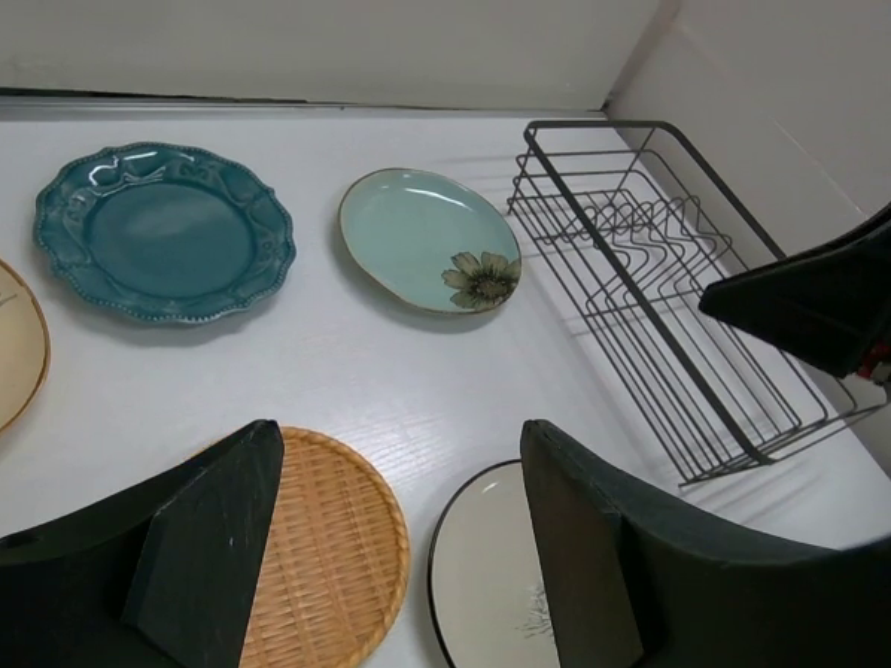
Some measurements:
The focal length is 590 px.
Is the separation between the orange plate at pixel <321, 553> and the tool tip below 7.9 in? (yes/no)
=> No.
